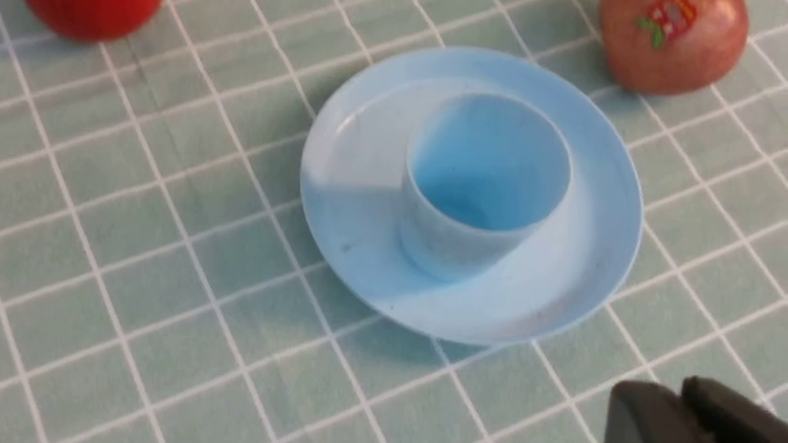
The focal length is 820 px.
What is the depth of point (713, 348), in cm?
44.7
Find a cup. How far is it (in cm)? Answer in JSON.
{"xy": [482, 197], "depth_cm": 44.7}
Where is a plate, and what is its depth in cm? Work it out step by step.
Location: (353, 188)
Edge pixels: (313, 128), (631, 264)
Size in the image = √((631 − 313)² + (264 − 128)²) = 346 px
Actual size ≈ 19.1 cm
Depth = focal length × actual size ÷ size in the image = 820 × 19.1 ÷ 346 = 45.3 cm
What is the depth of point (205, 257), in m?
0.447
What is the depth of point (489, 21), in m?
0.536
